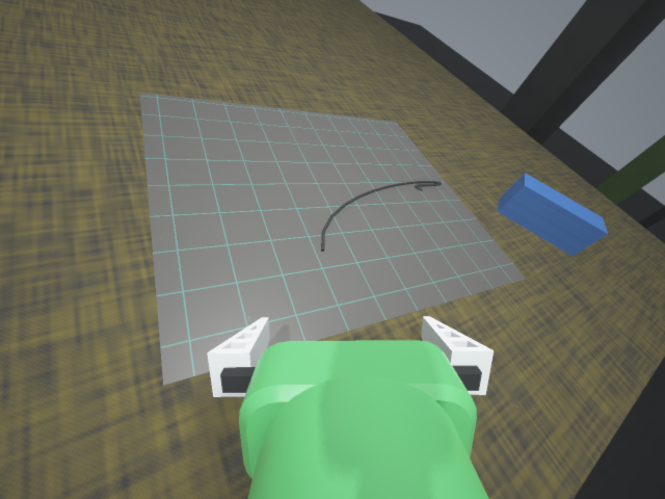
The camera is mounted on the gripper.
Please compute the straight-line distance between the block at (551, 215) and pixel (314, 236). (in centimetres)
36.2 centimetres
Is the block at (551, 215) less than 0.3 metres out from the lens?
no
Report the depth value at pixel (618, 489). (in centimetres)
97.8 centimetres
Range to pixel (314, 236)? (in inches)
11.7 inches
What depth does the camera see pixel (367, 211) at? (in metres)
0.351 metres
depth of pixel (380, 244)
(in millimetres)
323 millimetres
